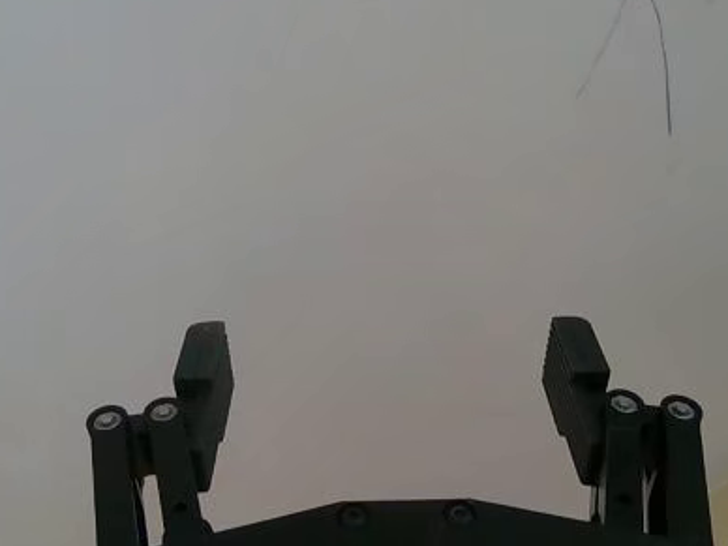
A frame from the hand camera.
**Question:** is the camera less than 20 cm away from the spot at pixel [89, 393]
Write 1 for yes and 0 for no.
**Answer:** 0

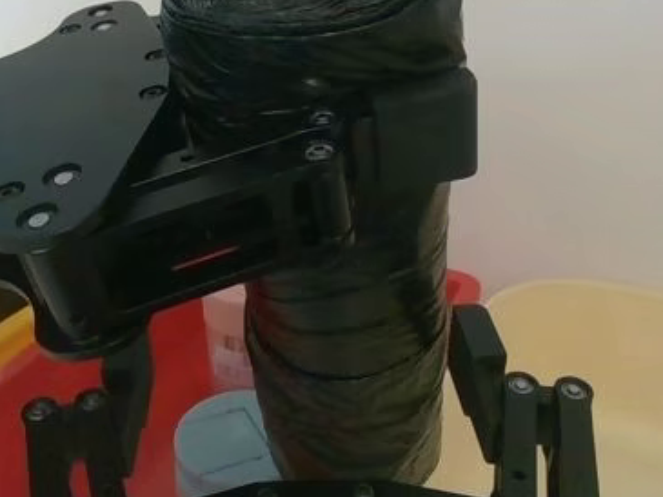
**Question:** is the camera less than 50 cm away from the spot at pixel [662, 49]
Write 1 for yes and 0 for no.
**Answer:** 1

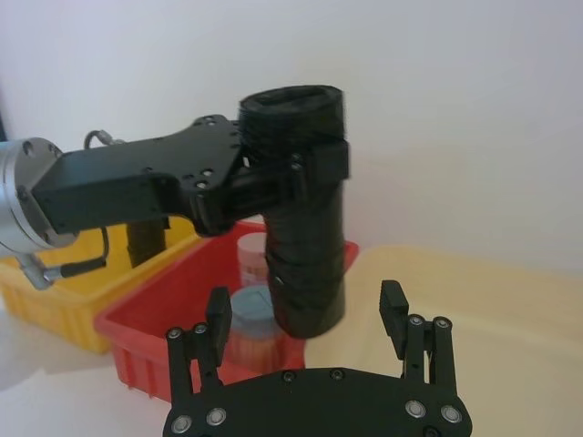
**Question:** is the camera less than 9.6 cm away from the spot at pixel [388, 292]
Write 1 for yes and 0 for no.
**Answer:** 0

